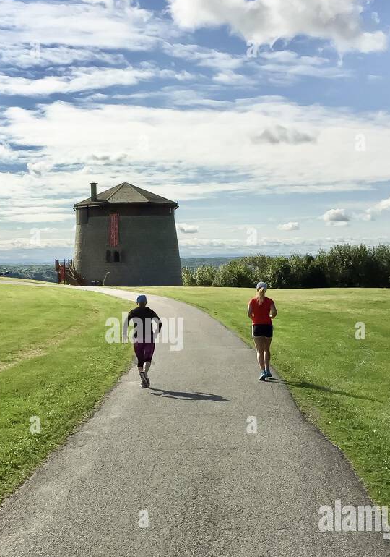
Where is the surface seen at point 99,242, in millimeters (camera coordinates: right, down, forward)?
(-11761, -4287, 71505)

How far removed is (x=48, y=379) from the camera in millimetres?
16136

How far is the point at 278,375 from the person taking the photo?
16840 millimetres

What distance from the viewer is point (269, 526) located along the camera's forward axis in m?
7.30

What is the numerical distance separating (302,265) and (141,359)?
209ft

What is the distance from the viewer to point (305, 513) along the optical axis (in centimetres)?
772

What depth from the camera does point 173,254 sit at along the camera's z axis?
244ft

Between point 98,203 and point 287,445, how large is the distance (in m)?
63.9

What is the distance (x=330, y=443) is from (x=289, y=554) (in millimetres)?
4554

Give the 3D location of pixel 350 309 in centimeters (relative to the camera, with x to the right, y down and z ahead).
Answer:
(1009, 211, 3883)

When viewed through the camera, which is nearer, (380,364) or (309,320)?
(380,364)

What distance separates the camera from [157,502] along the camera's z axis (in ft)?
26.1

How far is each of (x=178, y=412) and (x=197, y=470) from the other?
343cm

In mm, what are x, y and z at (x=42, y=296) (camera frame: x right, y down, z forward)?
(-10165, 1170, 38235)

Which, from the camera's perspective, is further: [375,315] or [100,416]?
[375,315]

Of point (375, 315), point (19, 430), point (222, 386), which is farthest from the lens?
point (375, 315)

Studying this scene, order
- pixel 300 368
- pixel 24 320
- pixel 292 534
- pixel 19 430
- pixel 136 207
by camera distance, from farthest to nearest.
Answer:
pixel 136 207
pixel 24 320
pixel 300 368
pixel 19 430
pixel 292 534

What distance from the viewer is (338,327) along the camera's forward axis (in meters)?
29.3

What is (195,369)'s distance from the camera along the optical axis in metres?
17.3

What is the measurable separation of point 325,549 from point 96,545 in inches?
110

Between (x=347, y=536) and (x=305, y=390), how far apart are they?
26.5 ft

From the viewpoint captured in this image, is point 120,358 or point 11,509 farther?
point 120,358

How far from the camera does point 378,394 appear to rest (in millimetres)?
15870
